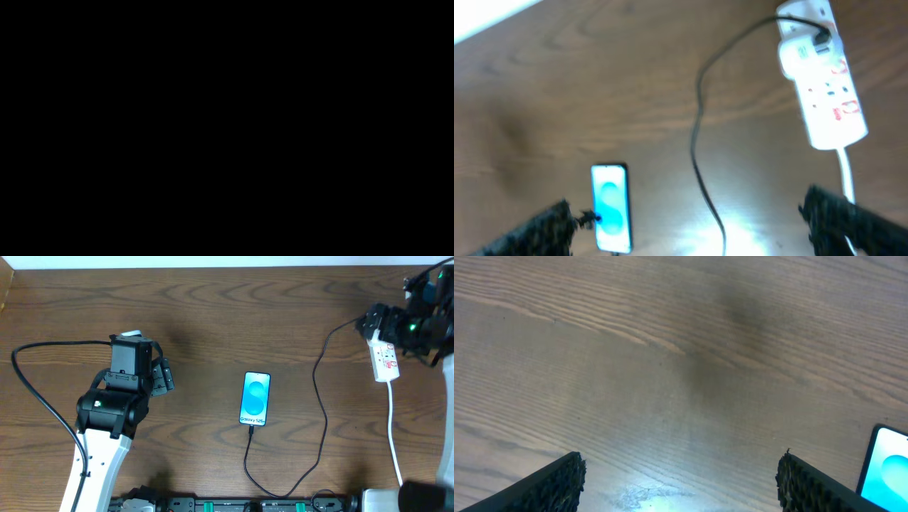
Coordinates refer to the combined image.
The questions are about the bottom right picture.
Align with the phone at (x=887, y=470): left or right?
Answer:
right
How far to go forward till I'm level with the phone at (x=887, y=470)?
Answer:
around 142 mm
